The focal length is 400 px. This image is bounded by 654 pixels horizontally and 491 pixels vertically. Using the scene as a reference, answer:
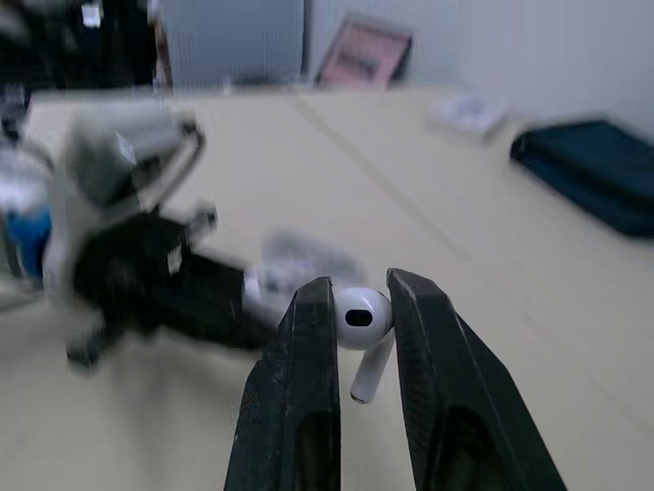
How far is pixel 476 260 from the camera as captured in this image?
15.20 inches

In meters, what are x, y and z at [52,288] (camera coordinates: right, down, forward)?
(-0.131, 0.020, 0.187)

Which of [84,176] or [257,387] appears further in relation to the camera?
[84,176]

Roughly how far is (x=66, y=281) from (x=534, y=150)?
21.59 inches

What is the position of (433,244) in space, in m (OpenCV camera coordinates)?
(0.105, -0.002, 0.398)

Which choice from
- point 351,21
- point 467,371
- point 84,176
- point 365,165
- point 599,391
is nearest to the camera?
point 467,371

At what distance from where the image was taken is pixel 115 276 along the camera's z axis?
0.182 metres

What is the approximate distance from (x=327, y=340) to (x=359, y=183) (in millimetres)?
421

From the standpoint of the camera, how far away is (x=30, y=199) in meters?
0.196

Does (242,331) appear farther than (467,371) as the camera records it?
Yes

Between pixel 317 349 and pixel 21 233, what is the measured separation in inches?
7.53

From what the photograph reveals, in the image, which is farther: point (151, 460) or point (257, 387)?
point (151, 460)

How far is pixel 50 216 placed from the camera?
0.190 meters

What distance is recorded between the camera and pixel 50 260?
18.2 cm

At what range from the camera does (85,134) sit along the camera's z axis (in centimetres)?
15.1

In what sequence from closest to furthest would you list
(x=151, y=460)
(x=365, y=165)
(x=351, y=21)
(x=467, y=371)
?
(x=467, y=371) < (x=151, y=460) < (x=365, y=165) < (x=351, y=21)

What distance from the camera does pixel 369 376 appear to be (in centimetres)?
10.1

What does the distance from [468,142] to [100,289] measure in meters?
0.566

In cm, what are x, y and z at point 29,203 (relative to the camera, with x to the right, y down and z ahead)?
(-14.8, -2.2, 19.5)

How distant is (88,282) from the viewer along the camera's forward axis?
187mm

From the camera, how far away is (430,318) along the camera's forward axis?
0.072 metres

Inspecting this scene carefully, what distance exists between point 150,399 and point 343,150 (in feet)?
1.324

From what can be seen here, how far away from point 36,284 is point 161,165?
10.0 centimetres
